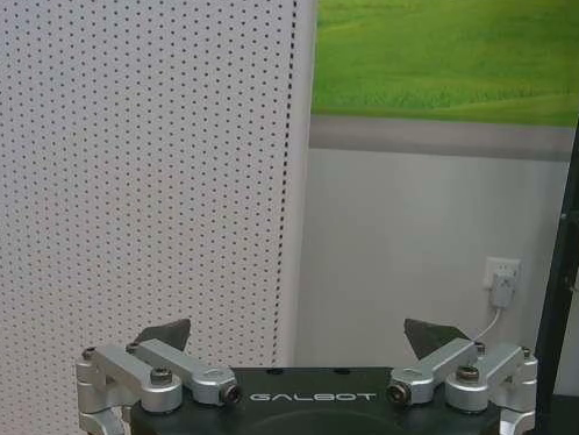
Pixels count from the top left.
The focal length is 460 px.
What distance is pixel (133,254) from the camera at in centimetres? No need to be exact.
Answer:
approximately 73 centimetres
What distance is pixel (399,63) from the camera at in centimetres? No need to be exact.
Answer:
approximately 114 centimetres
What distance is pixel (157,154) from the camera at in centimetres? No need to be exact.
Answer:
approximately 69 centimetres
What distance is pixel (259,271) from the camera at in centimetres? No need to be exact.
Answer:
approximately 72 centimetres
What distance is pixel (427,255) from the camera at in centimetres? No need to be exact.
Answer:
approximately 123 centimetres
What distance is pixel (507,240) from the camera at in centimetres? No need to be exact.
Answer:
approximately 121 centimetres
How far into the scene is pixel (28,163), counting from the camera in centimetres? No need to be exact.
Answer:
approximately 71 centimetres
